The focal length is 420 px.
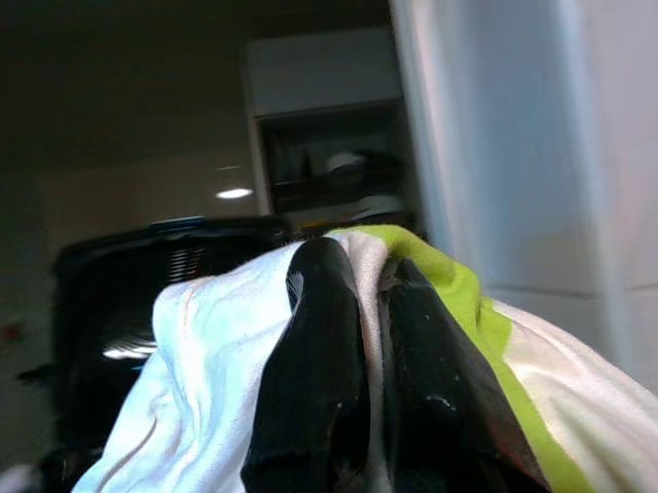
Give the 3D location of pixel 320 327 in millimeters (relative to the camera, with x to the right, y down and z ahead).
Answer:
(-1, 13, 64)

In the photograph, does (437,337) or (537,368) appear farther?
(537,368)

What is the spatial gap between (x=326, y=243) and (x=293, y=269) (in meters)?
0.01

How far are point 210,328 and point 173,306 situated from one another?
0.03m

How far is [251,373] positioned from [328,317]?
0.109 feet

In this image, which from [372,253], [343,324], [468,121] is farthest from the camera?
[468,121]

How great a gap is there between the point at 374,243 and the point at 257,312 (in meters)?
0.04

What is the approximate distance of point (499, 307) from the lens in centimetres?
11.7

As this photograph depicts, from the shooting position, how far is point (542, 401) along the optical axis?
0.302ft

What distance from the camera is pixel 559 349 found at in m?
0.10

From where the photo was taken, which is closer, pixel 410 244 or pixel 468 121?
pixel 410 244

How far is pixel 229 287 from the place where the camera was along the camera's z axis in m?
0.12

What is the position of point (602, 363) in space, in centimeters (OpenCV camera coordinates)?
(6.7, 3.0, 9.9)

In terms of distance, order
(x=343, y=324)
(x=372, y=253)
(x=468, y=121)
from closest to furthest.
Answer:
(x=343, y=324) < (x=372, y=253) < (x=468, y=121)

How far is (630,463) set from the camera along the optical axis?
0.259 feet

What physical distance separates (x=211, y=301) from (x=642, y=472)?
4.28 inches

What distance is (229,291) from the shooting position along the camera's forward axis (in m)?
0.12

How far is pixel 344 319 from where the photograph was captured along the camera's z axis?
0.07 metres

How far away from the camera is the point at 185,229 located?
88.2cm

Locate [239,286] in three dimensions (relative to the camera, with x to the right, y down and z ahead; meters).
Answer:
(-0.026, 0.013, 0.121)

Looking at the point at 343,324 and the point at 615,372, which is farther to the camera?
the point at 615,372

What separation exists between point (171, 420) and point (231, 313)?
0.140 feet

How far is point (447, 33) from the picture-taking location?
853mm
